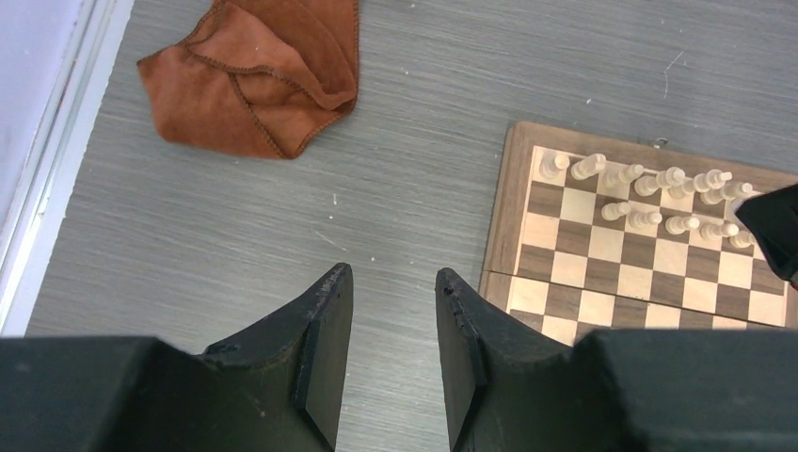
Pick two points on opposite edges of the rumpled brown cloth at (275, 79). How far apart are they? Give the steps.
True size ≈ 20.7 cm
Edge pixels: (141, 79), (358, 79)
Apparent size = 358 − 141 = 217 px
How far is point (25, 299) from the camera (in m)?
0.37
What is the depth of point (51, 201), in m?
0.38
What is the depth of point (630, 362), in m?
0.03
